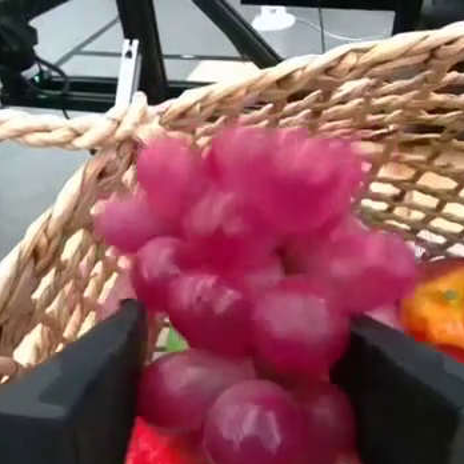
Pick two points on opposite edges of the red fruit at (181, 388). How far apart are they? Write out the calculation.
Real size: about 2.0 cm
Opposite edges: (147, 421), (216, 356)
Size in pixels = sqrt((216 - 147)^2 + (421 - 356)^2) = 95 px
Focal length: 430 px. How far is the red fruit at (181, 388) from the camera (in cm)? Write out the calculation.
Depth = focal length * real size / size in pixels = 430 * 2.0 / 95 = 9.1 cm
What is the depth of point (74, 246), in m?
0.181
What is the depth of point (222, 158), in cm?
9.9
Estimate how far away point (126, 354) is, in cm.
8.2
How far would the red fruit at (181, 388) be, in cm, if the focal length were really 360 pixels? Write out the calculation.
Depth = focal length * real size / size in pixels = 360 * 2.0 / 95 = 7.6 cm
